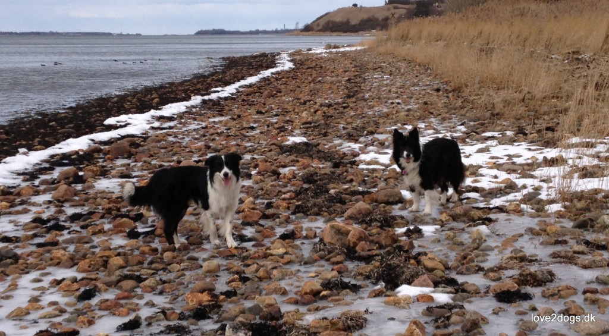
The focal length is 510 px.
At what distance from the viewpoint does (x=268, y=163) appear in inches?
361

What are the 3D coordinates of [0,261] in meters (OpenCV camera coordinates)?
(-3.20, 0.98, 5.35)

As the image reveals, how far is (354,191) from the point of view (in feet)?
24.3

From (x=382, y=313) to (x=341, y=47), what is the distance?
51495 millimetres

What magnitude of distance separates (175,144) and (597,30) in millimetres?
12626

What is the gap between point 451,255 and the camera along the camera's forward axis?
199 inches

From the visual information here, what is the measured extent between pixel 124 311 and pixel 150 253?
5.05 ft

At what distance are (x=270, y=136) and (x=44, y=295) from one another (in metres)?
7.69

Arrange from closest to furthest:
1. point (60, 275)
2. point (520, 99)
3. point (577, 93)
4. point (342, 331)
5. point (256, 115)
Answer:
point (342, 331) → point (60, 275) → point (577, 93) → point (520, 99) → point (256, 115)

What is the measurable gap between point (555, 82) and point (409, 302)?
9.84 m

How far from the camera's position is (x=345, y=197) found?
7215 mm

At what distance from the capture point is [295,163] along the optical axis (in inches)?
365

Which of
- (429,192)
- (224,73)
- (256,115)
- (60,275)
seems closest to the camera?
(60,275)

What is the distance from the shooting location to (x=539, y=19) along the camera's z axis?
1953 cm

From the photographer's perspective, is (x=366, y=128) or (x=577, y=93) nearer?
(x=577, y=93)

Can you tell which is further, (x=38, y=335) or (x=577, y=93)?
(x=577, y=93)

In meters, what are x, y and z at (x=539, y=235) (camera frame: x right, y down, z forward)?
(2.38, 0.69, 5.16)

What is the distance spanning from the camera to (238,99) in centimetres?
1889

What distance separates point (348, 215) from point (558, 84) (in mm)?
7969

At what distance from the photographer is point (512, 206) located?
6094 mm

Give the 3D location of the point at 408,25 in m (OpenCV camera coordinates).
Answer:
(7.06, -9.67, 34.59)

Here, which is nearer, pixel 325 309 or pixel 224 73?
pixel 325 309

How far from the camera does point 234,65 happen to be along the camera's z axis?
37781 millimetres
